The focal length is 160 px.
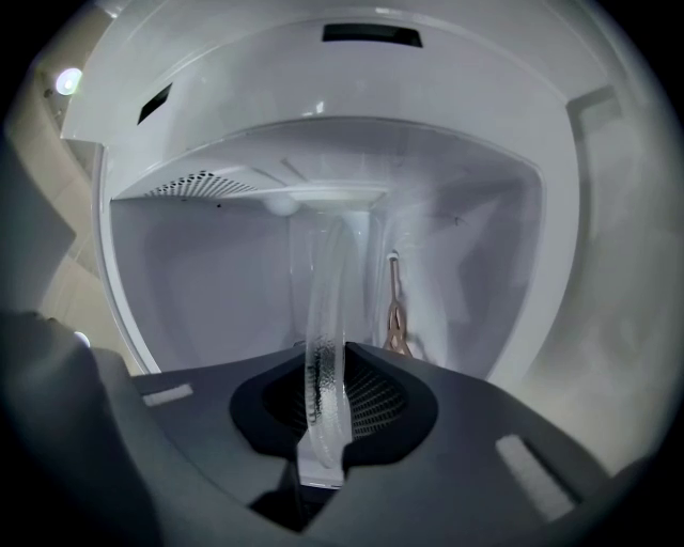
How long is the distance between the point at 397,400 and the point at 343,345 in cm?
4.4

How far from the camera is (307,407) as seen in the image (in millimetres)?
73

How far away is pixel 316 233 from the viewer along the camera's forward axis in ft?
0.976

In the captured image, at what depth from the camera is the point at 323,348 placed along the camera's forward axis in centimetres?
9.1

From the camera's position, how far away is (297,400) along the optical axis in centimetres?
7.2

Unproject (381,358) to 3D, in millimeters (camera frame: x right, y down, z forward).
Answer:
(21, 48, 80)

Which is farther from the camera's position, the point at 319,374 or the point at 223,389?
the point at 319,374

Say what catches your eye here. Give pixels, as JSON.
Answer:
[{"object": "brownish roller support", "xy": [398, 321]}, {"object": "turntable plate", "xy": [324, 287]}]

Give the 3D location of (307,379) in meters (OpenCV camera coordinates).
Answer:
(-0.020, 0.060, 0.078)

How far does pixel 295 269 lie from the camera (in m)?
0.325

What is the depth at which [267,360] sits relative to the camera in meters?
0.073

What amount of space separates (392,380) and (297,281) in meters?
0.293

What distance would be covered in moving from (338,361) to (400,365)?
3.7cm

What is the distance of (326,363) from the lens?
0.288 ft

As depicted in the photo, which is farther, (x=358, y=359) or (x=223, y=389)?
(x=358, y=359)

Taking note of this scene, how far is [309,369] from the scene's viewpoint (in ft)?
0.264
